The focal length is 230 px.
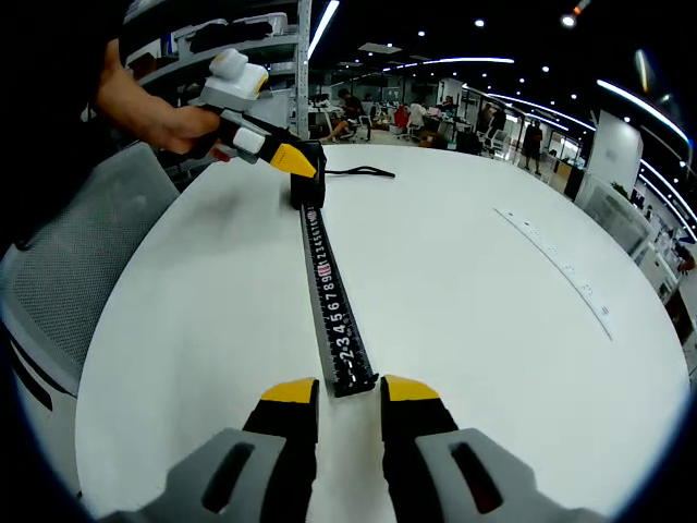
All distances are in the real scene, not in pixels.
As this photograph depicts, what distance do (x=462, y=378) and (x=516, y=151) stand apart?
653.1cm

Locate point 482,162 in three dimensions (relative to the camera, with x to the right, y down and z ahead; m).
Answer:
(0.442, -0.361, 0.634)

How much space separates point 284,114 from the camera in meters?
1.036

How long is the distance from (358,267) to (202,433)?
184 mm

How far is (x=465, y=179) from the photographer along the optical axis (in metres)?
0.448

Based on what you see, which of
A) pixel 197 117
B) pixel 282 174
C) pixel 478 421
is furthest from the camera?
pixel 282 174

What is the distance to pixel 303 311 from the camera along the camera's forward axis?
0.170m

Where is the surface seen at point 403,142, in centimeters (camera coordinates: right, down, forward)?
(104.6, -262.4, 418.4)

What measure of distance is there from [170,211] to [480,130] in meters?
6.098

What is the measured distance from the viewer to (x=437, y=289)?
0.192 metres

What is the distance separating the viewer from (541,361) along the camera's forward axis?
0.133m

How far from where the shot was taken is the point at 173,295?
169 mm

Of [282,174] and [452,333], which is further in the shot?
[282,174]

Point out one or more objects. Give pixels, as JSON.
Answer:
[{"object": "grey mesh chair", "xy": [65, 274]}]

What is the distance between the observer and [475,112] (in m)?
4.208

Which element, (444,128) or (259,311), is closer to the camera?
(259,311)

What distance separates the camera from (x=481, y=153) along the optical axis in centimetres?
423.7

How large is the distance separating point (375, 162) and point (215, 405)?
50.5cm
